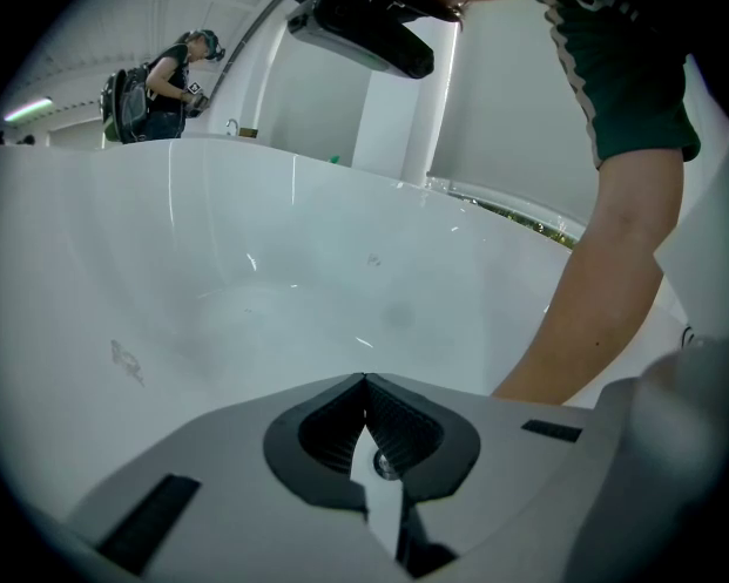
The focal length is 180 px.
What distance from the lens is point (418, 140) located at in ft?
1.379

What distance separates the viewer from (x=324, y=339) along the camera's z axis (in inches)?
17.87

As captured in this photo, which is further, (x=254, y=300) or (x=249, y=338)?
(x=254, y=300)

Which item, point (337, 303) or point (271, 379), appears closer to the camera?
point (271, 379)

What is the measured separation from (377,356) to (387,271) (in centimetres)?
21.0

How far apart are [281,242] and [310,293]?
0.215m

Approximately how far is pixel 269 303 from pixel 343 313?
0.786 ft

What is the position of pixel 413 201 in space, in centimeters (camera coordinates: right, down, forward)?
(10.6, -19.4, 35.0)

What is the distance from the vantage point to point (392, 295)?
42.3 centimetres

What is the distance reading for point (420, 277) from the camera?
0.375 m

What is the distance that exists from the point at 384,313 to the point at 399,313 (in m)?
0.041

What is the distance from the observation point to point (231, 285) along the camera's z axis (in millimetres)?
530

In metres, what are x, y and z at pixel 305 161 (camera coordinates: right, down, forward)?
(-0.206, -0.457, 0.521)

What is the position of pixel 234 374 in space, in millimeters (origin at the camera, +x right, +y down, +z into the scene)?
(-287, 186, 321)

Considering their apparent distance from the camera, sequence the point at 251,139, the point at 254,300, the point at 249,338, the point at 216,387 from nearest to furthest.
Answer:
1. the point at 216,387
2. the point at 249,338
3. the point at 254,300
4. the point at 251,139

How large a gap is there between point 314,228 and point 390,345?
0.411m

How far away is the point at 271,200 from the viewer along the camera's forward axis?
0.542m

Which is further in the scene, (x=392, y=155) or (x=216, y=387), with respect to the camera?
(x=392, y=155)

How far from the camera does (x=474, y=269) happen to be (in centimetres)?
30.6

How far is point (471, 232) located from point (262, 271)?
648 millimetres

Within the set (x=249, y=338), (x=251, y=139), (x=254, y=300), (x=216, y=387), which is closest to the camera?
(x=216, y=387)

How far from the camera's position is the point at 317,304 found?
533mm

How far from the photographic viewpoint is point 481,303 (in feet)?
1.022
